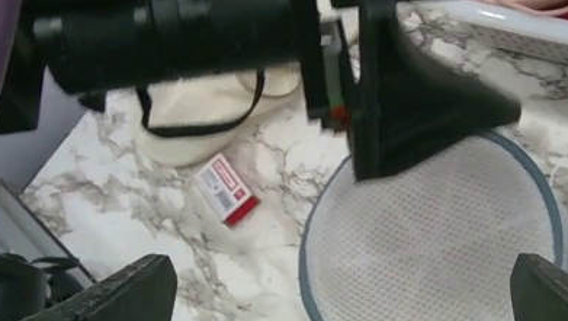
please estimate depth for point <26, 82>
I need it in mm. About 279 millimeters.
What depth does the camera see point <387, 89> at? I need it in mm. Close to 247 millimeters.
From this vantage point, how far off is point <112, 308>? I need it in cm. It's 11.7 centimeters away.
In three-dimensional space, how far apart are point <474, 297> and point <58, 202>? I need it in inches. Around 21.1 inches.
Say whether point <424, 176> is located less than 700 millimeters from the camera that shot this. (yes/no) Yes
